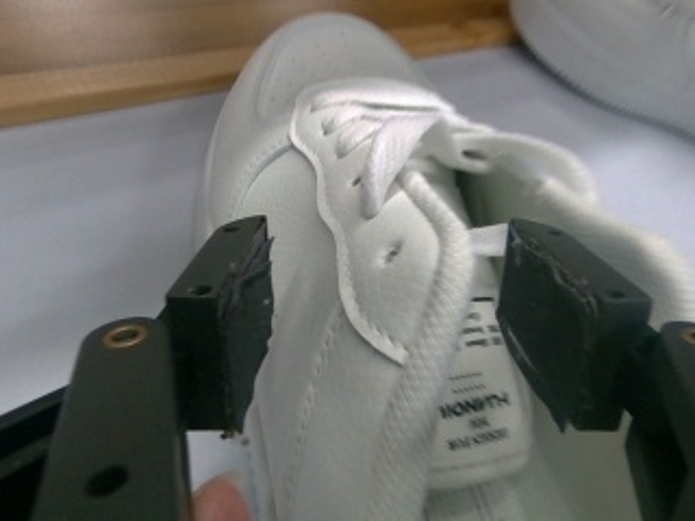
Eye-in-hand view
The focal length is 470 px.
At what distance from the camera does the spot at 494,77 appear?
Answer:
~32.0 centimeters
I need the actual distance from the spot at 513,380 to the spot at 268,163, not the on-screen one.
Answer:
~9.2 centimeters
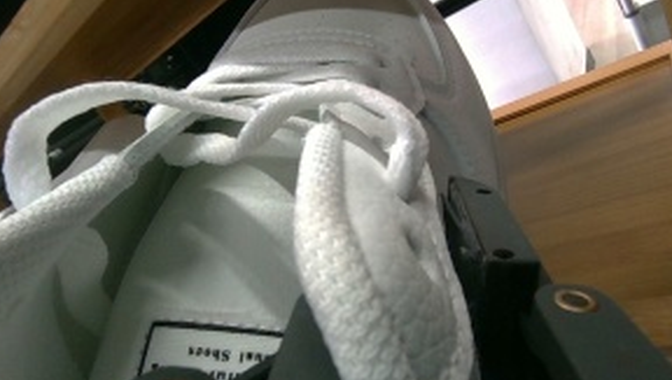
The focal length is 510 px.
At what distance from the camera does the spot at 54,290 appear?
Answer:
~9.7 centimeters
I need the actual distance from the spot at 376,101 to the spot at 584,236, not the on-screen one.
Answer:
~13.9 centimeters
